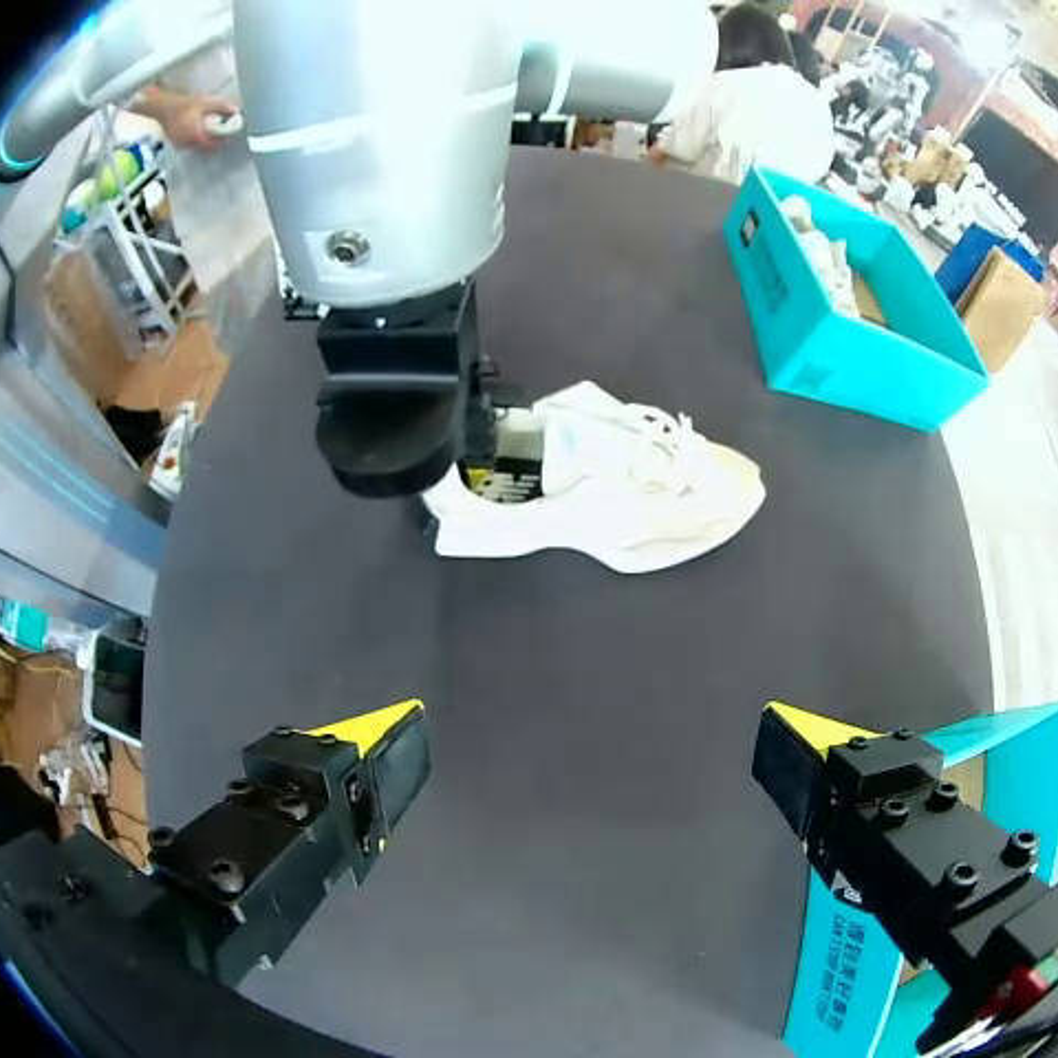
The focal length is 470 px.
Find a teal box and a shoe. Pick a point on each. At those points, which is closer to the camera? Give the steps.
Teal box: pixel (909, 373), depth ≈ 43.5 cm
Shoe: pixel (640, 494), depth ≈ 32.8 cm
Comparison: 32.8 < 43.5
Answer: shoe
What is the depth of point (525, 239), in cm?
52.7
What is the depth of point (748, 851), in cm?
32.6
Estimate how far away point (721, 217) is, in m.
0.638
